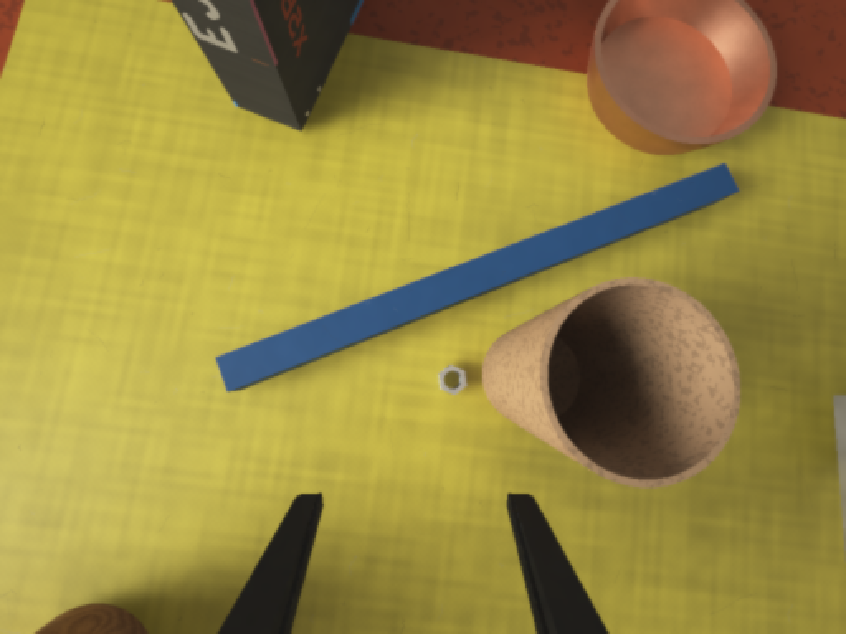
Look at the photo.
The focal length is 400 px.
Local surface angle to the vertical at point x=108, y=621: 0 degrees
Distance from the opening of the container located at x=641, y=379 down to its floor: 0.066 m
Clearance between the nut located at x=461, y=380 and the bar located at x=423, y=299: 0.020 m
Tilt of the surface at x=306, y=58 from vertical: 0 degrees
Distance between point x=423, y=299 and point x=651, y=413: 0.078 m
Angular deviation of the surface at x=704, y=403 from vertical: 2 degrees
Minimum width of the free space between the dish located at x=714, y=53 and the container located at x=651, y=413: 0.082 m
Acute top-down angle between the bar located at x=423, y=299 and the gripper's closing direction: 22 degrees
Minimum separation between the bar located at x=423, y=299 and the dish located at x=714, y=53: 0.008 m
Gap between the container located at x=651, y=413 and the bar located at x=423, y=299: 0.016 m
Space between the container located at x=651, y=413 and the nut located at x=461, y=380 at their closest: 0.007 m
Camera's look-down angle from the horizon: 81 degrees
